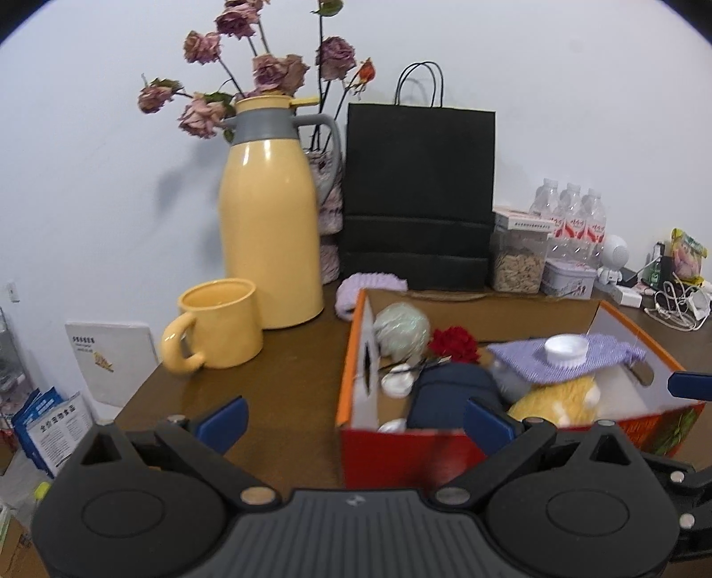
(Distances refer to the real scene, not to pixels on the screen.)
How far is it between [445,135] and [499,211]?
0.159 metres

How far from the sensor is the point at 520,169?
0.572m

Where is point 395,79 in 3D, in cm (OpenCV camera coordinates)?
(7.5, -46.8, 51.3)

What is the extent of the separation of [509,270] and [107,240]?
3.132ft

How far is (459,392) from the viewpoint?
0.246m

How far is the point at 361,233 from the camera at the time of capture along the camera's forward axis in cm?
54.9

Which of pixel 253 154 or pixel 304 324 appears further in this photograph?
pixel 304 324

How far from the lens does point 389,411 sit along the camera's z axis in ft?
0.948

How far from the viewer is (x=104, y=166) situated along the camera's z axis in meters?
0.592

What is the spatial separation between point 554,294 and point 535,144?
1.044 feet

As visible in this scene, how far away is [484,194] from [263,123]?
0.363m

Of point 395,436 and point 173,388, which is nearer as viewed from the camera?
point 395,436

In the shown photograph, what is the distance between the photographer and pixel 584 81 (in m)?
0.453

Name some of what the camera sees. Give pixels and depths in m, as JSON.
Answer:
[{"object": "red fabric rose", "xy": [455, 345], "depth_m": 0.341}, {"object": "brown wooden table", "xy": [285, 383], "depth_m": 0.332}, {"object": "lilac knitted cloth", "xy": [592, 362], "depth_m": 0.229}, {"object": "white plastic cap", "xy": [566, 350], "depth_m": 0.237}, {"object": "grey collar", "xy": [264, 125], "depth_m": 0.350}, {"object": "yellow ceramic mug", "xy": [218, 324], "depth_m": 0.329}]

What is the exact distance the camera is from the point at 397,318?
0.350 metres

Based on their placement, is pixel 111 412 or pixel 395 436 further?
pixel 111 412

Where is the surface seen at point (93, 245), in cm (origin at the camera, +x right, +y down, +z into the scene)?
(-73.2, -21.1, 68.3)

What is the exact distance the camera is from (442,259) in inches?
21.67
